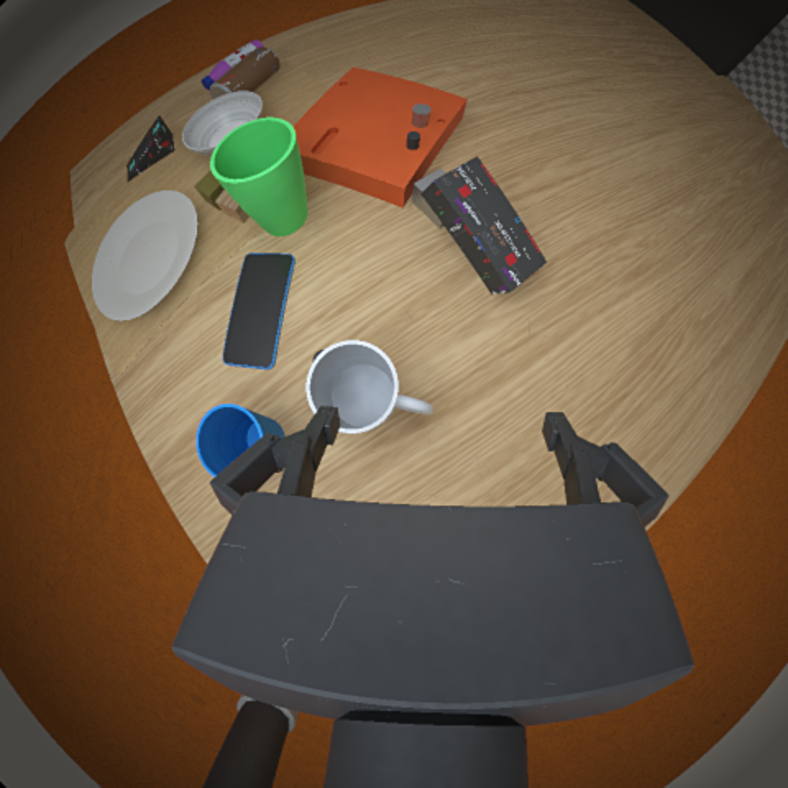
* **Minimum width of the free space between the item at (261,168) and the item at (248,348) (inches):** 1.0 inches
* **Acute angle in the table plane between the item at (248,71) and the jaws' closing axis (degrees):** 64 deg
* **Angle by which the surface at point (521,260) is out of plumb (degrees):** 69 deg
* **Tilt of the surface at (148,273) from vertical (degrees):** 90 deg
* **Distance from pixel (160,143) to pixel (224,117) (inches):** 4.6 inches
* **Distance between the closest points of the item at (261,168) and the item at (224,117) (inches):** 4.0 inches
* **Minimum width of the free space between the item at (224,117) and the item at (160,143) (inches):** 2.0 inches
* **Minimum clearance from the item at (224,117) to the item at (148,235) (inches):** 2.5 inches
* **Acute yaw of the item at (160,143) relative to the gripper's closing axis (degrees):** 28 deg
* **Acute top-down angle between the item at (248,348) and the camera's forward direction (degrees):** 7 deg
